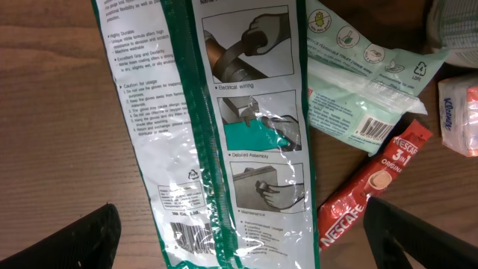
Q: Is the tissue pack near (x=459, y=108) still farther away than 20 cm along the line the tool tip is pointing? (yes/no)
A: no
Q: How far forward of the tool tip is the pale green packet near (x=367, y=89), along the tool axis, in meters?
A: Approx. 0.083 m.
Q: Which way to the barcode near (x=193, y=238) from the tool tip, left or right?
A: Left for the barcode near (x=193, y=238).
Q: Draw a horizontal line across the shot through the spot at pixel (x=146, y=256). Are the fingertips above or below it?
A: The fingertips appear above the spot at pixel (x=146, y=256) in the shot.
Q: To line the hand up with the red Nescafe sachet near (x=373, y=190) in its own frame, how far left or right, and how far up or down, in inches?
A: It's 4.3 in to the right and 1.9 in down.
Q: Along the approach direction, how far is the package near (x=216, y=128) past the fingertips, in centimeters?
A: Approximately 8.0 cm.
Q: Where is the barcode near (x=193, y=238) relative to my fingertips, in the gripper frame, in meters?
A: The TCP reaches the barcode near (x=193, y=238) after a tool-frame translation of 0.037 m to the left, 0.093 m down and 0.075 m forward.
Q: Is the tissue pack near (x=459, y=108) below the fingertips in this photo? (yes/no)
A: No.
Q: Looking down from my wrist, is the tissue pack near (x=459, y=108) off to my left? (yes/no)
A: no
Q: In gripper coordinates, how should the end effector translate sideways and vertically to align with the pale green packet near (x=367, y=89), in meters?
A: The in-plane displacement from the gripper axis to the pale green packet near (x=367, y=89) amounts to 0.084 m to the right and 0.032 m up.
